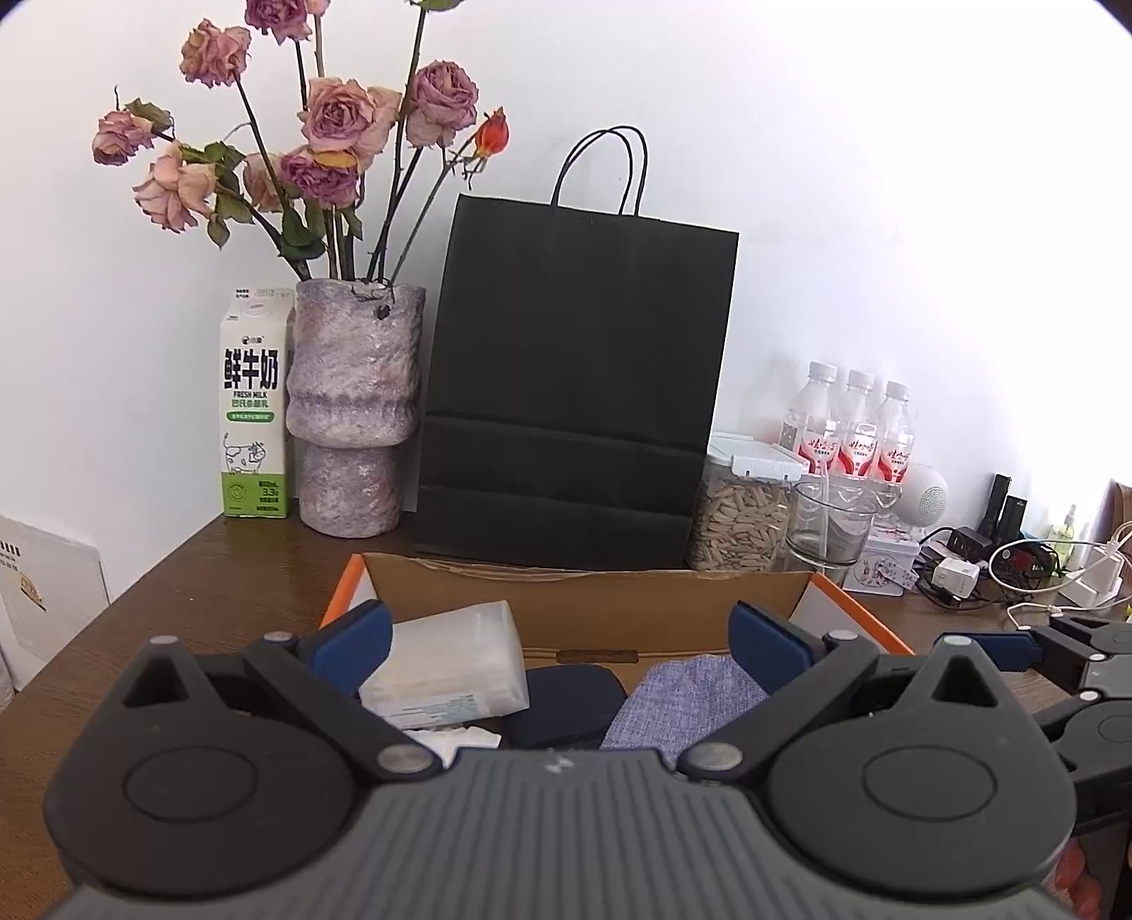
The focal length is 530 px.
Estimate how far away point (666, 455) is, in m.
0.470
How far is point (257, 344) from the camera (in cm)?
44.2
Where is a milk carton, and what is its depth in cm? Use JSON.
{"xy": [253, 330], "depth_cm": 43.7}
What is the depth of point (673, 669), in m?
0.304
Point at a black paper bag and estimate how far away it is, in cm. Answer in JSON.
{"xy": [579, 340], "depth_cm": 44.8}
